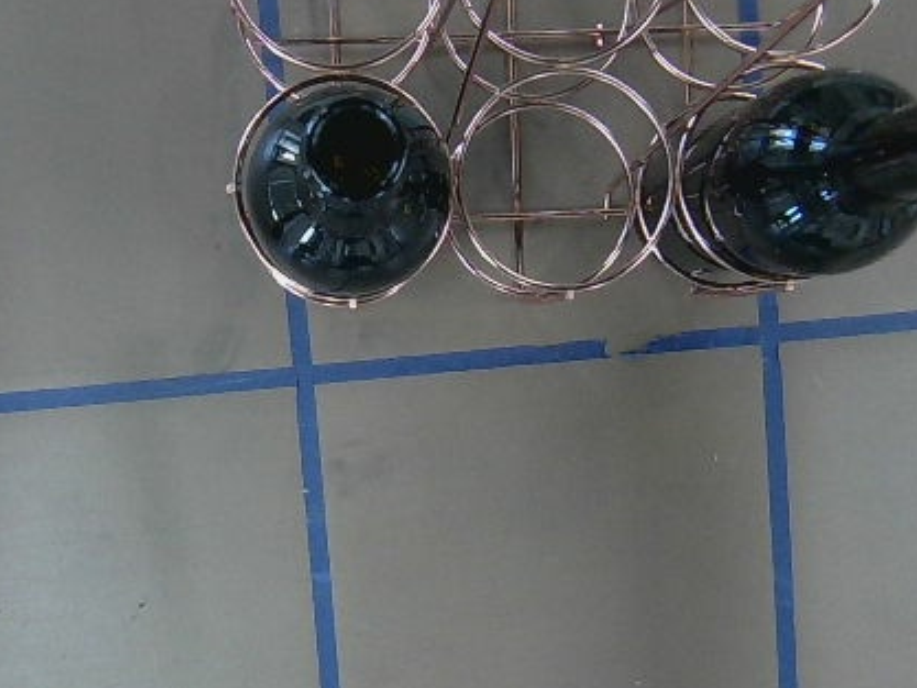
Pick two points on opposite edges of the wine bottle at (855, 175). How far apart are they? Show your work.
Physical size ≈ 6.5 cm
Endpoints: (855, 73), (855, 267)
Apparent size = 267 - 73 = 194 px
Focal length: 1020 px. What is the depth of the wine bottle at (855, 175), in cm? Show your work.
Distance from the camera = focal length · physical size / apparent size = 1020 · 6.5 / 194 = 34.2 cm
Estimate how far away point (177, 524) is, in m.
0.518
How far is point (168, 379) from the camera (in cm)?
51.3
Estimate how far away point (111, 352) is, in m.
0.511
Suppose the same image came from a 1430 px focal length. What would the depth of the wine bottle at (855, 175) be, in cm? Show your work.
Distance from the camera = focal length · physical size / apparent size = 1430 · 6.5 / 194 = 47.9 cm
